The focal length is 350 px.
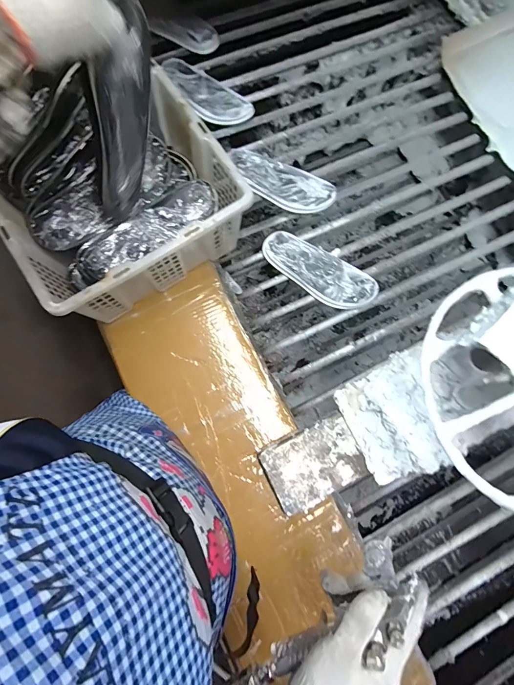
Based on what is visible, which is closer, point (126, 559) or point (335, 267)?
point (126, 559)

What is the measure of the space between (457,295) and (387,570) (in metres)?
0.322

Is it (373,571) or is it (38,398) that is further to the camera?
(38,398)

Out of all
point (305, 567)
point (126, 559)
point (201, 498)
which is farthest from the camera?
point (305, 567)

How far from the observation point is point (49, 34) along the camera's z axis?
266 millimetres

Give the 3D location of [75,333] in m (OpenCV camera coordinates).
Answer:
(-0.688, -0.032, 1.319)

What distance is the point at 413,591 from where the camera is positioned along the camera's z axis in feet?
1.140

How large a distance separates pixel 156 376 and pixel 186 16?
998mm

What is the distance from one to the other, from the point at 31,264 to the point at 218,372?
33.9cm

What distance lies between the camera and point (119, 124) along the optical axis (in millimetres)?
432

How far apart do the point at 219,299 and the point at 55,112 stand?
381 millimetres

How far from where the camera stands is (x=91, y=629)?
186 millimetres

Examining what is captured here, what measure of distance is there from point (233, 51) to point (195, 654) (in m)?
1.176

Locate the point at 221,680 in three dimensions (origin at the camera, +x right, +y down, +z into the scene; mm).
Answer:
(-38, 358, 367)

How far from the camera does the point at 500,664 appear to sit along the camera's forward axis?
57.6 centimetres

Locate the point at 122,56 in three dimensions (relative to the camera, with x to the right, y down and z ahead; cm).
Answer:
(-14.8, -31.4, 38.0)

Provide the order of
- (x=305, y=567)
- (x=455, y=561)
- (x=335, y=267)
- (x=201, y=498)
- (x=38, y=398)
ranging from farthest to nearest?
1. (x=38, y=398)
2. (x=455, y=561)
3. (x=335, y=267)
4. (x=305, y=567)
5. (x=201, y=498)

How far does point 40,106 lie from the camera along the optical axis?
546 mm

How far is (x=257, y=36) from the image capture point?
916 mm

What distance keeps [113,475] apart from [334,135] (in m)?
1.221

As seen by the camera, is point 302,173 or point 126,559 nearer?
point 126,559

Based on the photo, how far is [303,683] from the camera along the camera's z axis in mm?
310

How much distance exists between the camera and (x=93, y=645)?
0.597ft
